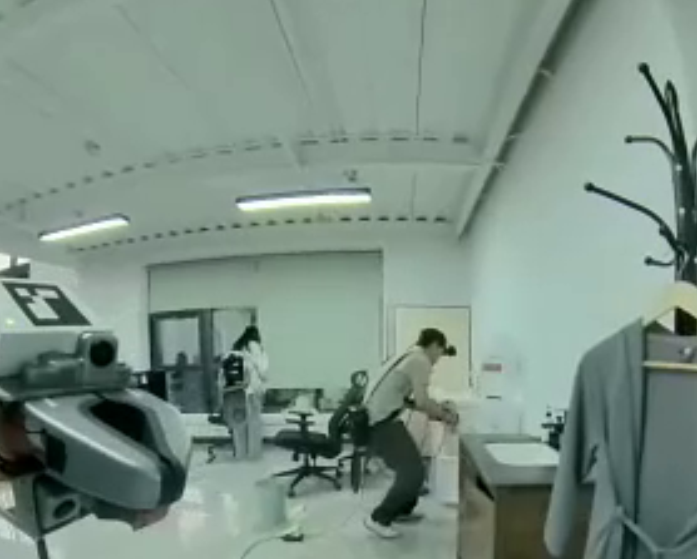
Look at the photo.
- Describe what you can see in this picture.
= A bright white room with two people, a black office chair, a sink counter, a grey robe on a hanger by a black coat stand, and part of a robot gripper on the left.
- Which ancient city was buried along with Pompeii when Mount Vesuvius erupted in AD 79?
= Herculaneum was also buried by that eruption.
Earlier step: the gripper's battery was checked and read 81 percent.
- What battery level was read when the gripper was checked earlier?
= The gripper's battery read 81 percent.
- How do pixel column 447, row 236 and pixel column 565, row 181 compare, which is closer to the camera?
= pixel column 565, row 181
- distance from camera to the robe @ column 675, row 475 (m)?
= 0.43
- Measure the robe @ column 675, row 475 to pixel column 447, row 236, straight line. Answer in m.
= 4.18
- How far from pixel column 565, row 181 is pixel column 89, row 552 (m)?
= 3.39
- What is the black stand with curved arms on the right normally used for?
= Hanging coats and clothes
